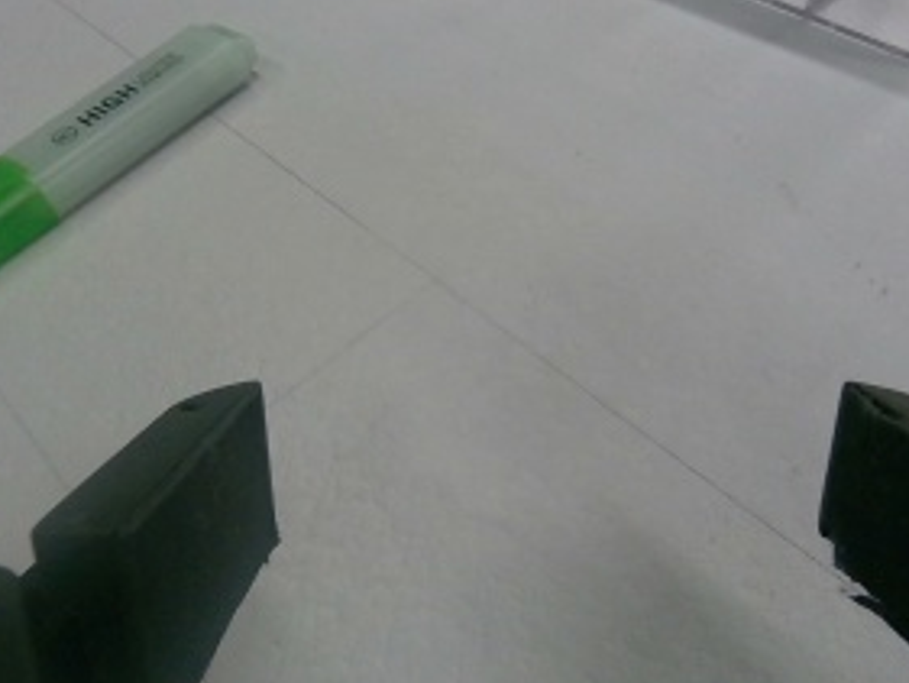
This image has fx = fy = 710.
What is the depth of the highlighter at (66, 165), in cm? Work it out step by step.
Physical size ≈ 2.4 cm
Endpoints: (38, 126), (90, 197)
Size in pixels = √((90 - 38)² + (197 - 126)²) = 88 px
Distance = focal length · physical size / size in pixels = 710 · 2.4 / 88 = 19.4 cm
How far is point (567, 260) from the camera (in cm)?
17.8
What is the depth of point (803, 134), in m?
0.202
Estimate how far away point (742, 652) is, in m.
0.125
